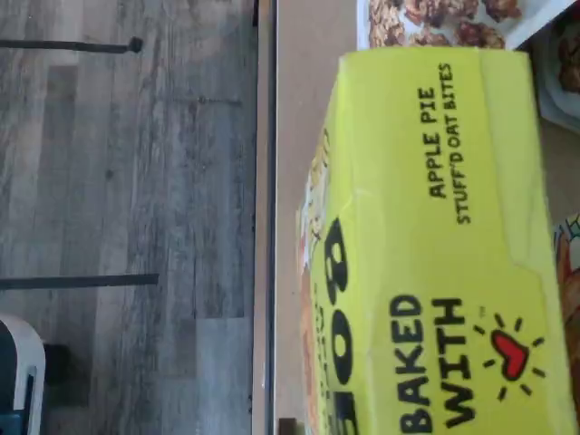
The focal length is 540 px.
1. Relative to the camera, is pixel (25, 145) farther off than pixel (506, 43)?
Yes
2. What's the z-distance of the shelf board at (299, 136) from the camera? Reply in plain English.
I'd say 29.6 cm.
3. Estimate depth: pixel (135, 23). Reply in plain English.
The camera is 111.6 cm from pixel (135, 23).
4. Work out how far pixel (392, 25) is from the camera's viewpoint. Reply in plain English.
It's roughly 25.9 cm from the lens.
5. Tell me the distance between the shelf board at (299, 136) and pixel (206, 256). Reply in plain English.
Roughly 73.7 cm in a straight line.
6. I want to know how far pixel (135, 23) is from pixel (506, 43). Reply in plain English.
Estimated: 104.7 cm.
7. What's the camera's distance to pixel (20, 59)? Reply in plain English.
Depth: 107.4 cm.
